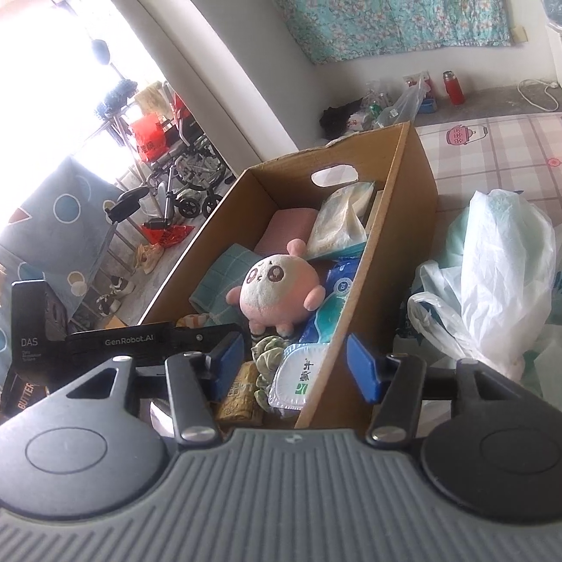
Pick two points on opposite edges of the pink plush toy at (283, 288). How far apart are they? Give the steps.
Actual span ≈ 9.7 cm
Endpoints: (249, 323), (308, 264)
Span in the image = √((308 - 249)² + (323 - 264)²) = 83 px
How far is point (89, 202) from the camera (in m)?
2.166
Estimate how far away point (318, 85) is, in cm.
192.3
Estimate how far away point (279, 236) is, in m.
0.492
